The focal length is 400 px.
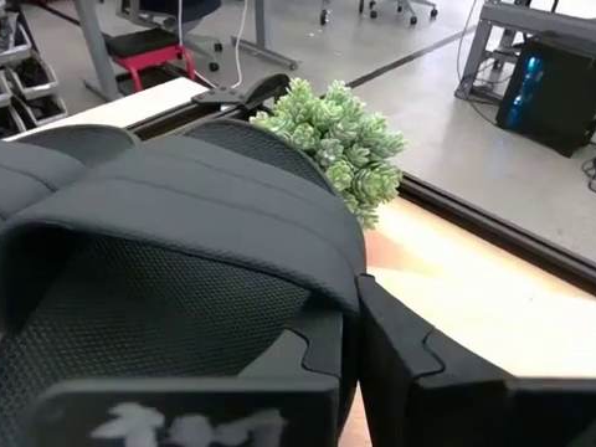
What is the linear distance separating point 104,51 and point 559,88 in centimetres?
239.4

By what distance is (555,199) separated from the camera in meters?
1.779

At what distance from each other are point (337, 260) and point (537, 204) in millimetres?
1969

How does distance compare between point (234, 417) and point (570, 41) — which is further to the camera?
point (570, 41)

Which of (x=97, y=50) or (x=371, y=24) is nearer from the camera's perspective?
(x=97, y=50)

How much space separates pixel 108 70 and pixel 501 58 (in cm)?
231.4

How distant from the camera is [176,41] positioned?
230.3cm

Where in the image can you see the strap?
[175, 224]

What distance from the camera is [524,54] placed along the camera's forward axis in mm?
2044

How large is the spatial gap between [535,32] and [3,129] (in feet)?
8.620

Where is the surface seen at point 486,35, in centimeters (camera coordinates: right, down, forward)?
(111.4, -111.4, 233.0)

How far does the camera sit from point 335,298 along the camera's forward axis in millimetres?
85

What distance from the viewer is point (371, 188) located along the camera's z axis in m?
0.292

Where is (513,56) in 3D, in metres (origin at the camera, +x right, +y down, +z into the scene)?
(1.303, -1.009, 2.375)

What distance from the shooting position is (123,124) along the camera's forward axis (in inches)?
20.99

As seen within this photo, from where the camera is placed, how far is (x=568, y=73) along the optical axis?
191.4 centimetres

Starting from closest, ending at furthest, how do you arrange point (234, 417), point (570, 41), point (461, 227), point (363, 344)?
point (234, 417), point (363, 344), point (461, 227), point (570, 41)

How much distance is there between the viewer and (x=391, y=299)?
8.7cm
